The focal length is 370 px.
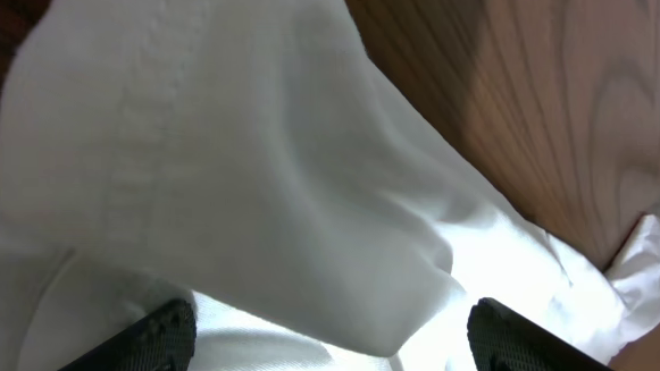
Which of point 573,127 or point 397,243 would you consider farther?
point 573,127

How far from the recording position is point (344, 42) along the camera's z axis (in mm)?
91

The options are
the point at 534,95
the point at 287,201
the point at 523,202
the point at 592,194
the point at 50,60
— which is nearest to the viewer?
the point at 50,60

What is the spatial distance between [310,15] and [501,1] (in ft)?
0.25

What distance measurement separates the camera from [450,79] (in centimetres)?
12.3

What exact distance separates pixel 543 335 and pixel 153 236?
0.08 metres

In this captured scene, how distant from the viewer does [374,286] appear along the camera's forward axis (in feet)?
0.43

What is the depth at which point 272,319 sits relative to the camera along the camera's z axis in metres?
0.11

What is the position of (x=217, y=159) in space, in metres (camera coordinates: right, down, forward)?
(-0.025, -0.006, 0.081)

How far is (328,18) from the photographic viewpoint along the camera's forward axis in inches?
3.42

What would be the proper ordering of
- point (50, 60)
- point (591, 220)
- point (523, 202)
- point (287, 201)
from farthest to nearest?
point (591, 220) → point (523, 202) → point (287, 201) → point (50, 60)

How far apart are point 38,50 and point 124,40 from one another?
13mm

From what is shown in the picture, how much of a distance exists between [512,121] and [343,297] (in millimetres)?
103

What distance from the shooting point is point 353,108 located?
9.9 centimetres

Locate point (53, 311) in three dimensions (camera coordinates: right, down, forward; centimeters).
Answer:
(-5.8, 2.6, 7.7)

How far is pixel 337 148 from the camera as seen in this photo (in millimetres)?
103

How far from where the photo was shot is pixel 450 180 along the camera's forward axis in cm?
13.5

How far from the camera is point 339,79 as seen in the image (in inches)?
3.69

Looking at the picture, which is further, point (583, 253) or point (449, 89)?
point (583, 253)

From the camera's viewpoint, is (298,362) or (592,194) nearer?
(298,362)

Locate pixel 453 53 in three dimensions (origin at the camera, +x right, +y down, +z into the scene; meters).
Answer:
(0.040, -0.043, 0.120)

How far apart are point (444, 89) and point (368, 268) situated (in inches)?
2.61

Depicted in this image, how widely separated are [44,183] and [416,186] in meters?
0.10
